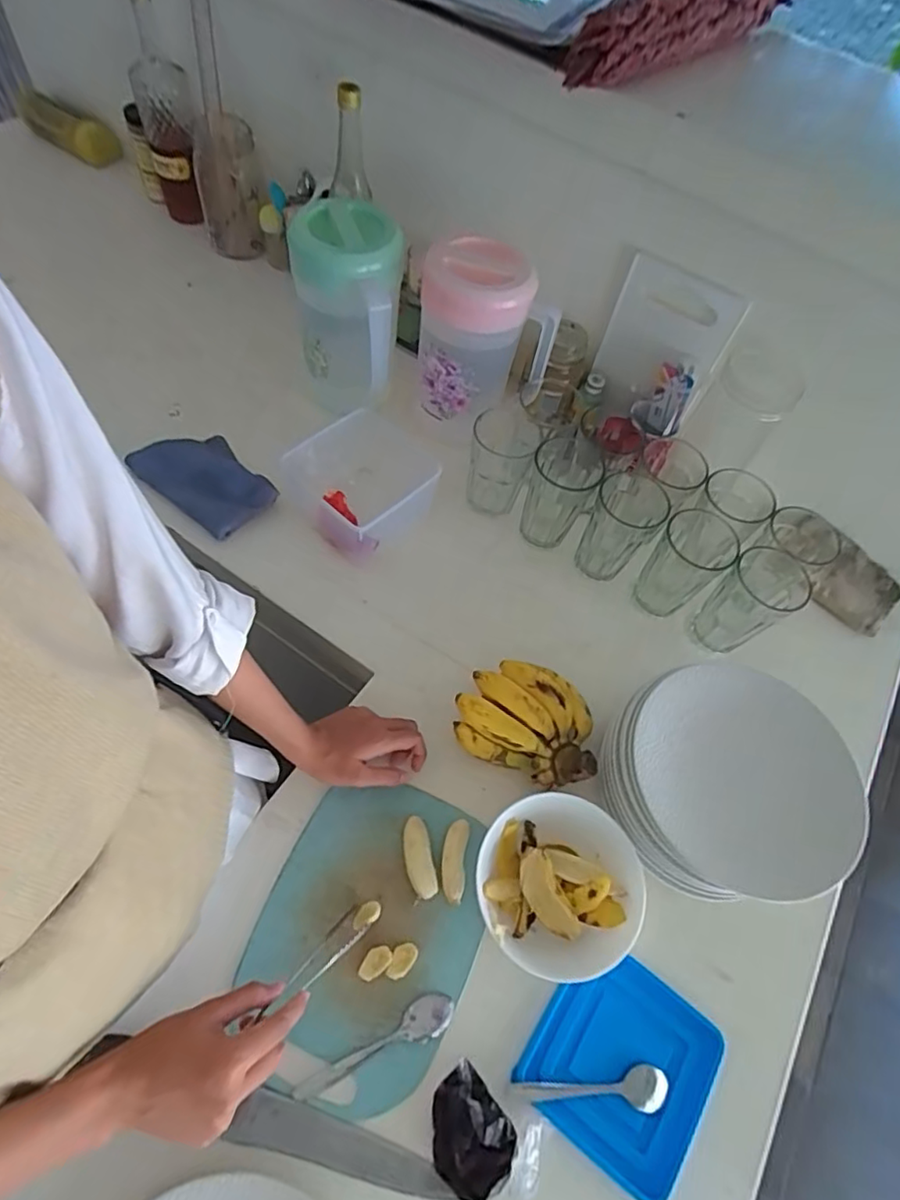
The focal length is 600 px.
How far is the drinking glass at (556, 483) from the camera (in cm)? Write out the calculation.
Edge pixels: (581, 432), (530, 544)
Actual size ≈ 14.6 cm
Apparent size = √((581 - 530)² + (544 - 432)²) = 123 px
Distance from the camera = focal length × actual size / apparent size = 600 × 14.6 / 123 = 71.2 cm
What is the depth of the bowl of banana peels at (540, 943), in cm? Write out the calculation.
Edge pixels: (560, 792), (560, 983)
Actual size ≈ 16.9 cm
Apparent size = 983 - 792 = 191 px
Distance from the camera = focal length × actual size / apparent size = 600 × 16.9 / 191 = 53.1 cm
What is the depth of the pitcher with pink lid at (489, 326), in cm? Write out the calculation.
Edge pixels: (459, 236), (458, 443)
Actual size ≈ 24.4 cm
Apparent size = √((459 - 458)² + (443 - 236)²) = 207 px
Distance from the camera = focal length × actual size / apparent size = 600 × 24.4 / 207 = 70.7 cm
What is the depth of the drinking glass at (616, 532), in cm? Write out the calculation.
Edge pixels: (648, 475), (592, 579)
Actual size ≈ 13.9 cm
Apparent size = √((648 - 592)² + (579 - 475)²) = 118 px
Distance from the camera = focal length × actual size / apparent size = 600 × 13.9 / 118 = 70.7 cm
